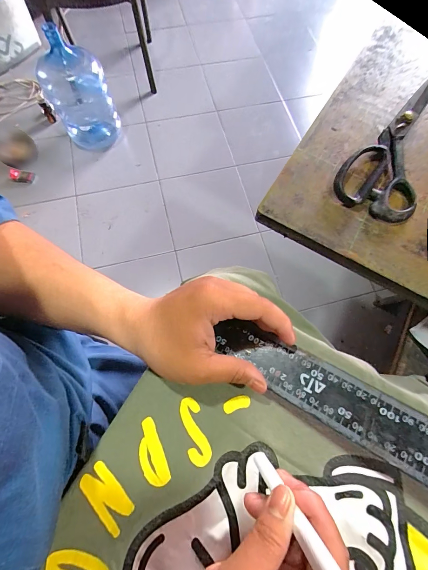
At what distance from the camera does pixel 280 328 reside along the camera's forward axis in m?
0.194

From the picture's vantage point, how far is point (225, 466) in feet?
0.681

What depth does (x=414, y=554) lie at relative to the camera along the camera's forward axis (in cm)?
19.1

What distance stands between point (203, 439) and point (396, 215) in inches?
10.71

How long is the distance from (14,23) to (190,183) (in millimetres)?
1558

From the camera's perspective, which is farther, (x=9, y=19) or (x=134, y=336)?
(x=9, y=19)

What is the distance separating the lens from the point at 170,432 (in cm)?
21.7

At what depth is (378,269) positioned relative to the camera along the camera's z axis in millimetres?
266

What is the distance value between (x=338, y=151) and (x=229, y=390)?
0.925 feet

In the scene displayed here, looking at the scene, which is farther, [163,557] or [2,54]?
[2,54]

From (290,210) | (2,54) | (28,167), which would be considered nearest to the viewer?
(290,210)

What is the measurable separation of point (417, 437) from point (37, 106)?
7.367 ft

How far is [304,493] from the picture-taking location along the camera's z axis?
0.550 ft

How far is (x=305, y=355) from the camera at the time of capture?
211 millimetres

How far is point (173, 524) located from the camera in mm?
195

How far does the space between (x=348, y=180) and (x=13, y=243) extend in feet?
1.055

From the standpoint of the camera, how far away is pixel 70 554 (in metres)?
0.194

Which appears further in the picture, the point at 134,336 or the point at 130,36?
the point at 130,36

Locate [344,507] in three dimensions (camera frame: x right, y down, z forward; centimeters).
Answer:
(9.0, 15.3, 19.9)

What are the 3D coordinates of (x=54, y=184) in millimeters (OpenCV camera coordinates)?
(-866, -554, 1571)

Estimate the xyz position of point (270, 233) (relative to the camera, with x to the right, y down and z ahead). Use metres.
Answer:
(0.288, -0.263, 1.422)

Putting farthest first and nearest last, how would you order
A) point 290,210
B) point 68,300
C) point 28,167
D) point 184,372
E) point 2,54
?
1. point 2,54
2. point 28,167
3. point 290,210
4. point 68,300
5. point 184,372

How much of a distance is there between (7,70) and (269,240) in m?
2.016
